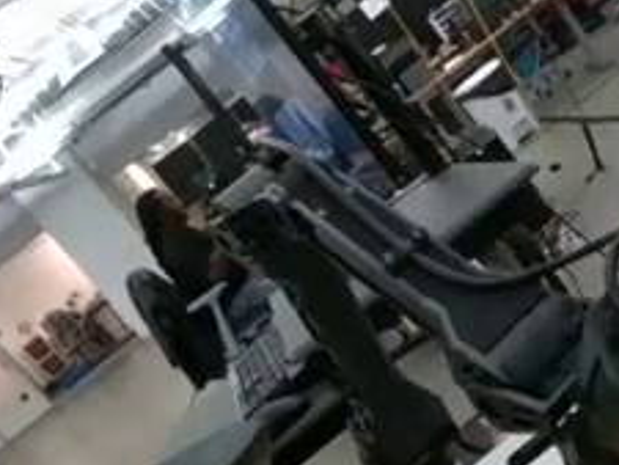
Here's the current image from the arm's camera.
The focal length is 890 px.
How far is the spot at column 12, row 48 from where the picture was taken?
15.5 feet
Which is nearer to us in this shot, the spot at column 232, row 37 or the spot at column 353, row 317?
the spot at column 353, row 317
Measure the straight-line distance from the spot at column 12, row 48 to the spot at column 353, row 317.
14.4 feet
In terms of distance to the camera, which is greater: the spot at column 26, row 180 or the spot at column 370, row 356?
the spot at column 26, row 180
